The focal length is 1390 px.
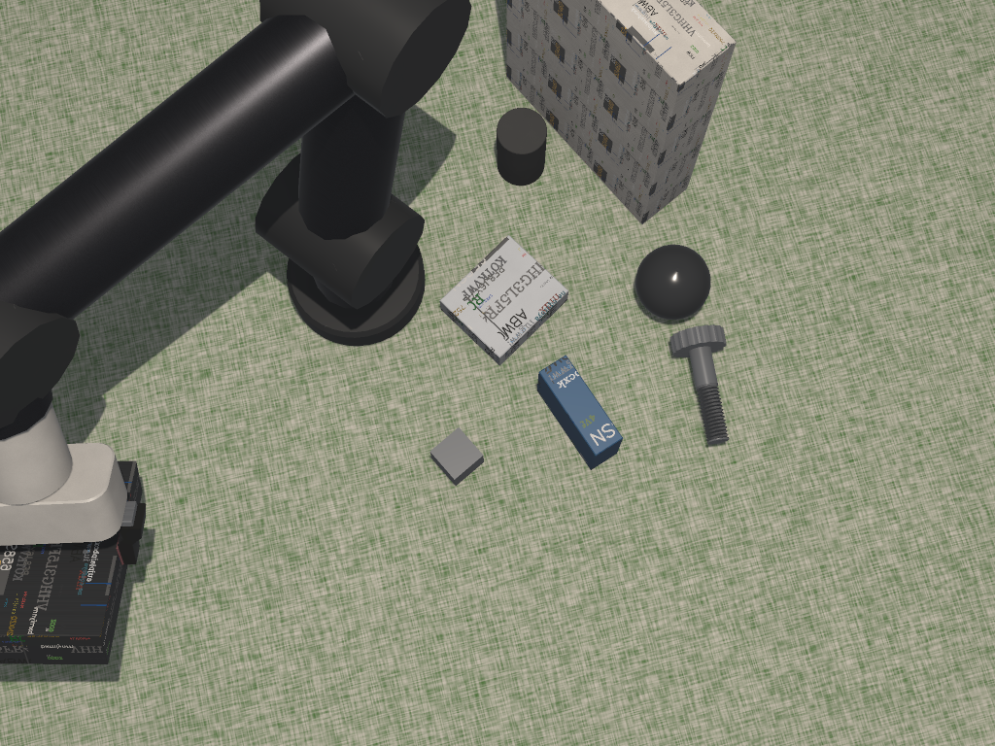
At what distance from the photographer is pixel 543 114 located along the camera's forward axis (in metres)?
1.30

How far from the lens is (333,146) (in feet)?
3.19

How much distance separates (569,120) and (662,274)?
170mm

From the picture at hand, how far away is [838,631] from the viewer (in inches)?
46.75

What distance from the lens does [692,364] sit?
122.0 cm

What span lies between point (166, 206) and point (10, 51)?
0.55 metres

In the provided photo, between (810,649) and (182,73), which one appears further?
(182,73)

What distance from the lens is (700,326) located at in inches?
47.54

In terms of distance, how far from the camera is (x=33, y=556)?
3.468 feet

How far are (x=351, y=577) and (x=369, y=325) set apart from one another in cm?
22.0

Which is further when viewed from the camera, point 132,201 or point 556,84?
point 556,84

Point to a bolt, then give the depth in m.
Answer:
[704, 374], 1.210 m

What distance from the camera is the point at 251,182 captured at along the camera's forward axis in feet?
4.24

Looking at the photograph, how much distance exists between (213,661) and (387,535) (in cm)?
18.1

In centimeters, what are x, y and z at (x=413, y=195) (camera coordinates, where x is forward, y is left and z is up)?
(128.9, 7.8, 16.5)

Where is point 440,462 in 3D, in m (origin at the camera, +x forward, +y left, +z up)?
(1.192, 0.049, -0.077)

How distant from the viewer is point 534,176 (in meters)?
1.28
